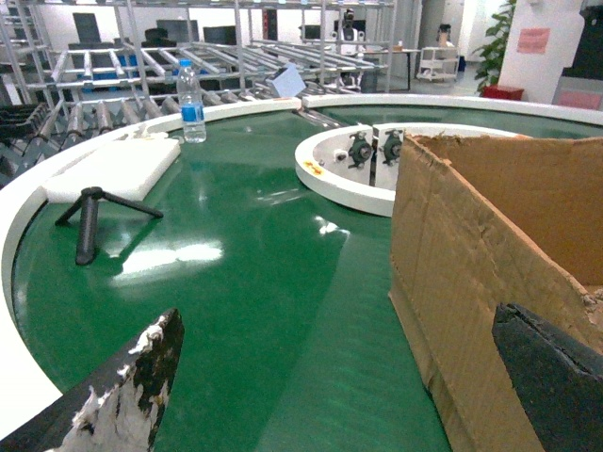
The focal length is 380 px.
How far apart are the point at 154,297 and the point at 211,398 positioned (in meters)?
0.185

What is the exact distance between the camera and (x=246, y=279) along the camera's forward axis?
0.516 m

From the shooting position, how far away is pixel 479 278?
0.769ft

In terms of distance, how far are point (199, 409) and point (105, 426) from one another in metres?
0.307

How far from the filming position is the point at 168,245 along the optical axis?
0.593 metres

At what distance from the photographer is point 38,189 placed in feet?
2.267

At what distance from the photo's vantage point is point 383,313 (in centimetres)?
45.3

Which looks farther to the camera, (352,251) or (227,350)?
(352,251)

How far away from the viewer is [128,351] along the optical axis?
0.080 metres

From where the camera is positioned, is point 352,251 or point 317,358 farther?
point 352,251

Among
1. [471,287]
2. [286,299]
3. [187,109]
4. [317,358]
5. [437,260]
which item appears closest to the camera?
[471,287]

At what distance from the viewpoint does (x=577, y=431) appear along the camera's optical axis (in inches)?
3.03

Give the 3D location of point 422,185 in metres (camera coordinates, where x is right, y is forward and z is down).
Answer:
(0.095, 0.324, -0.044)

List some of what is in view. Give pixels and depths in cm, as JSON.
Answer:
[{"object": "box", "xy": [451, 245], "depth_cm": 27.3}, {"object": "belt", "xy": [245, 264], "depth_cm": 54.9}, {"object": "small black tripod", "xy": [89, 221], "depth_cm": 57.4}]

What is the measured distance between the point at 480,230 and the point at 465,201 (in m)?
0.027

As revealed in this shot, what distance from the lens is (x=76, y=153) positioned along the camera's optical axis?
2.843 feet

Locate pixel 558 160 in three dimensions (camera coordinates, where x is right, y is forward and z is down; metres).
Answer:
(0.257, 0.394, -0.080)

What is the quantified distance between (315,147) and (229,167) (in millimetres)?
211
